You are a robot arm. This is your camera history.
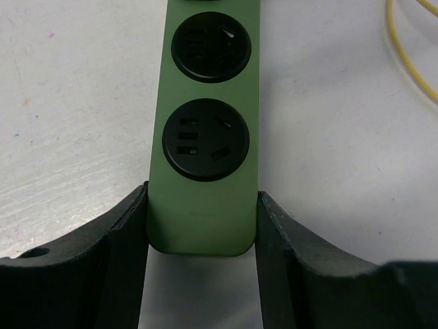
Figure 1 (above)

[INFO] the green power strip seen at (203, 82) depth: 0.14 metres.
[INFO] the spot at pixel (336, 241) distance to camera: 0.16 metres.
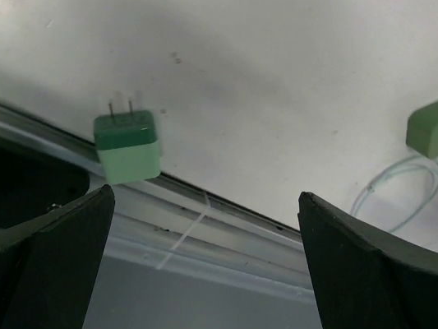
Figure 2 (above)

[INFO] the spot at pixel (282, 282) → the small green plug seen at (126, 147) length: 0.30 metres.
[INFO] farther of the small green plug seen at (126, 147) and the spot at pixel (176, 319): The spot at pixel (176, 319).
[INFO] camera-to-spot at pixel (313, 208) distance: 0.13 metres.
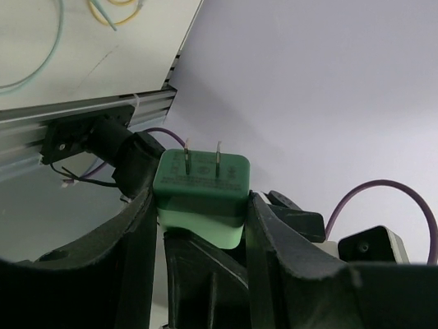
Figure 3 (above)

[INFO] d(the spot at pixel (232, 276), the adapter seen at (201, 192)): 0.06 metres.
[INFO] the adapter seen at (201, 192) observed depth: 0.13 metres.
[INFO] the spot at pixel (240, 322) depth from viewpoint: 0.19 metres.
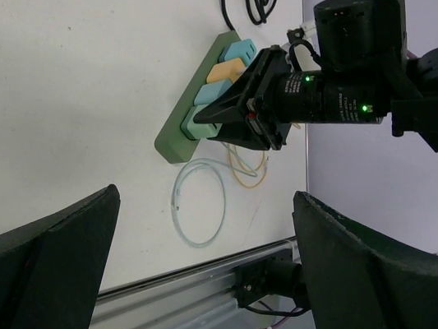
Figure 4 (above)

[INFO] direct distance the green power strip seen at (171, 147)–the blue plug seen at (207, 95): 0.09 metres.
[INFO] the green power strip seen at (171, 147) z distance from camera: 0.41 metres.
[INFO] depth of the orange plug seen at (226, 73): 0.44 metres.
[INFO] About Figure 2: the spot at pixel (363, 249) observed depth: 0.08 metres.
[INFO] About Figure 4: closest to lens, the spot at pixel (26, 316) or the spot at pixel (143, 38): The spot at pixel (26, 316).
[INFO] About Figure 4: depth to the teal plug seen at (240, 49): 0.47 metres.
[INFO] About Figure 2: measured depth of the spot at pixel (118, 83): 0.22 metres.
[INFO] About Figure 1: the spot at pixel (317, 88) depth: 0.18 metres.
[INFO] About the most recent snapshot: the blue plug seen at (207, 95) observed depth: 0.43 metres.
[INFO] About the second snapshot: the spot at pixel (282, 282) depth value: 0.42 metres.
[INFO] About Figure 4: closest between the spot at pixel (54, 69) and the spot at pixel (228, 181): The spot at pixel (54, 69).
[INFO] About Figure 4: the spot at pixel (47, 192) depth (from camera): 0.31 metres.
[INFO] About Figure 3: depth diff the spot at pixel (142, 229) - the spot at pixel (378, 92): -0.54 metres.
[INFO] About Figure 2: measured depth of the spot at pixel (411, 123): 0.32 metres.
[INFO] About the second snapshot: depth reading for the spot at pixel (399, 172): 0.36 metres.
